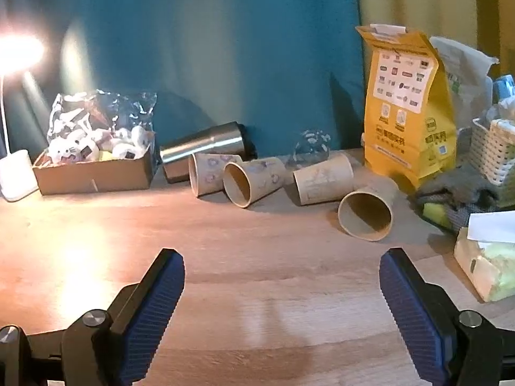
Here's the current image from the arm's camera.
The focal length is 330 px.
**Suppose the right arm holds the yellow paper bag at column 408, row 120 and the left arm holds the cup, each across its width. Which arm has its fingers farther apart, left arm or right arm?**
right arm

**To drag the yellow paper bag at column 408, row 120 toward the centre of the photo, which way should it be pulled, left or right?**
left

